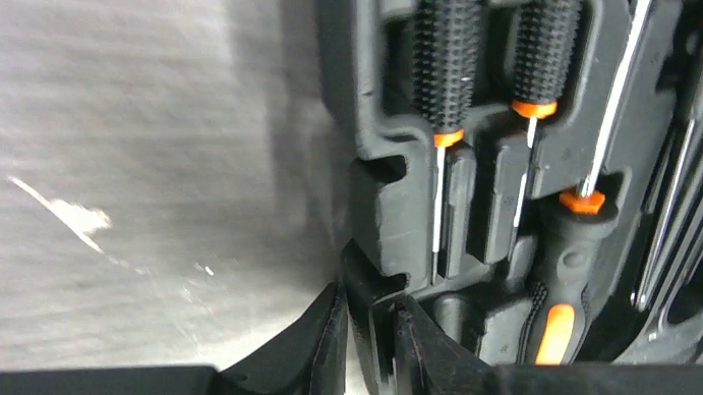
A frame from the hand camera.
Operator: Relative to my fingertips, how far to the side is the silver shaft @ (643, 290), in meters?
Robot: Best guess: 0.120 m right.
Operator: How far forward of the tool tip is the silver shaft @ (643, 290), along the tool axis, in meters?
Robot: I'd say 0.026 m.
